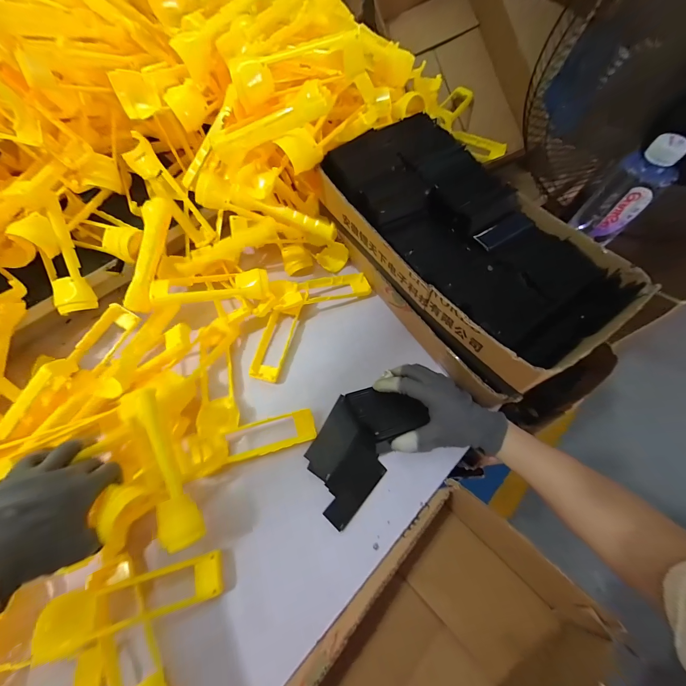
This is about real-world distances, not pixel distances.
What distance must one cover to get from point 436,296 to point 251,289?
0.268 meters

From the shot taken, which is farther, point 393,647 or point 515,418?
point 515,418

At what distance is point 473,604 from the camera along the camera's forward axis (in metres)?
0.360

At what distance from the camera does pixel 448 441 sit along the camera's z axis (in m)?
0.375

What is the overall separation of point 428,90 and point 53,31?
19.93 inches

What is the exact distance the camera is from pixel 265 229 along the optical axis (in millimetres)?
483

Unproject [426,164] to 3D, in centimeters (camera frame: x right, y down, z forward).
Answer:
(11.7, -25.2, 42.0)

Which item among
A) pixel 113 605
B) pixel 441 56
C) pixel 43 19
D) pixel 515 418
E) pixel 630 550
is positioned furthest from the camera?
pixel 441 56

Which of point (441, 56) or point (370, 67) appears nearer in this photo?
point (370, 67)

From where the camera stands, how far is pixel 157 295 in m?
0.418

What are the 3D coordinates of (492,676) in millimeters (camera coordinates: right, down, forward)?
(166, 368, 330)

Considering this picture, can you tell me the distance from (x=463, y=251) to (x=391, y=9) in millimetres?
628

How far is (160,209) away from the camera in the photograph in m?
0.431

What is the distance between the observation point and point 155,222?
431 mm

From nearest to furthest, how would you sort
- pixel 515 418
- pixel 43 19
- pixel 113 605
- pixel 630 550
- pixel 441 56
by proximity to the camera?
pixel 630 550 < pixel 113 605 < pixel 43 19 < pixel 515 418 < pixel 441 56

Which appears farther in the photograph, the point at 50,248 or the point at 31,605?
the point at 50,248

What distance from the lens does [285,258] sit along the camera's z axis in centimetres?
52.1

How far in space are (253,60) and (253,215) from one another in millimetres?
181

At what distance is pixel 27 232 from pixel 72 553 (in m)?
0.387

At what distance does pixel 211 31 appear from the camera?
0.383 m

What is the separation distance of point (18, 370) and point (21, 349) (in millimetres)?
32

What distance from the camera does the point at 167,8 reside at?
38.5 cm

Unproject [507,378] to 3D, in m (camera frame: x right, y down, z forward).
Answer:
(0.184, 0.039, 0.334)
